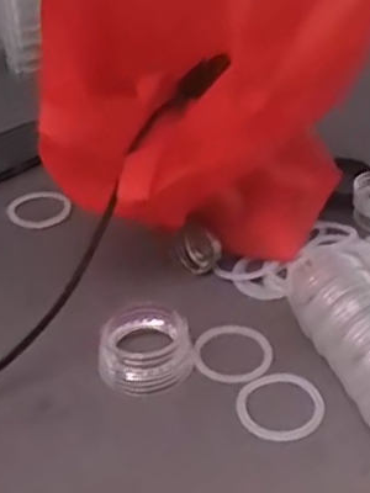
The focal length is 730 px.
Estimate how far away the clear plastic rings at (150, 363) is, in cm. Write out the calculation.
Endpoints: (97, 350), (192, 350)
True size ≈ 6.9 cm
Size in the image = 192 - 97 = 95 px
Distance = focal length · true size / size in the image = 730 · 6.9 / 95 = 53.0 cm
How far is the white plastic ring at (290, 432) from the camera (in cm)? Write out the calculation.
Endpoints: (235, 407), (325, 407)
True size ≈ 6.1 cm
Size in the image = 325 - 235 = 90 px
Distance = focal length · true size / size in the image = 730 · 6.1 / 90 = 49.5 cm
